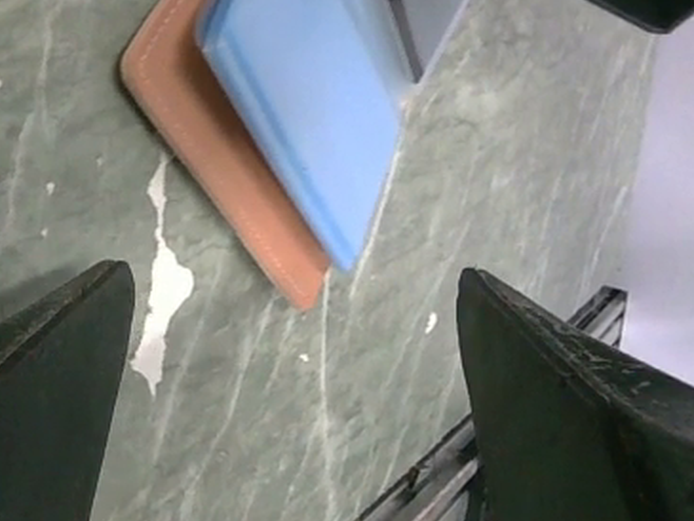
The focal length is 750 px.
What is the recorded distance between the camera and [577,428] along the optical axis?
9.5 centimetres

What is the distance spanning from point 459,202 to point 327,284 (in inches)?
4.17

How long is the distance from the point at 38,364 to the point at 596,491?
0.072 m

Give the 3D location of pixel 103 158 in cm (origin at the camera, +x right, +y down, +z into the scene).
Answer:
(-5.4, -2.2, 16.0)

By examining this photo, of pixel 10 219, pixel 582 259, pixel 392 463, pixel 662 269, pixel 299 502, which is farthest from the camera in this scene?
pixel 662 269

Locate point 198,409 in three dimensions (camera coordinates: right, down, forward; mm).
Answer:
(-42, 42, 212)

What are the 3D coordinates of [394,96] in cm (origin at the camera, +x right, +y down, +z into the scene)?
(1.5, -5.4, 24.1)

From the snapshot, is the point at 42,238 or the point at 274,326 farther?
the point at 274,326

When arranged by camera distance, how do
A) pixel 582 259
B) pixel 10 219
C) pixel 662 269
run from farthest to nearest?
pixel 662 269 → pixel 582 259 → pixel 10 219

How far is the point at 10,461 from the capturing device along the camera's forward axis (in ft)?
0.301

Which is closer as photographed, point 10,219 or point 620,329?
point 10,219

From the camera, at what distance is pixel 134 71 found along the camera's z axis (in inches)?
6.14

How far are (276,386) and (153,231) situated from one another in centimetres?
8.5

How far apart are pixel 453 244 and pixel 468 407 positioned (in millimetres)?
115

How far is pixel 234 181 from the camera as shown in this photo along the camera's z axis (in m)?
0.192

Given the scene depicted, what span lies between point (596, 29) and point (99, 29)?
39.6 centimetres

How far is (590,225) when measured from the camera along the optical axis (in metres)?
0.573

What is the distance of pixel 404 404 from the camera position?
340mm

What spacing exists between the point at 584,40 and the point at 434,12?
0.780 ft

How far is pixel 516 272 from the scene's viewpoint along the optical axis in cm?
44.1

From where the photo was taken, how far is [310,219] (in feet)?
0.692

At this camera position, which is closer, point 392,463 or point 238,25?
point 238,25

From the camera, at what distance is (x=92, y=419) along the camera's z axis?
0.127 metres
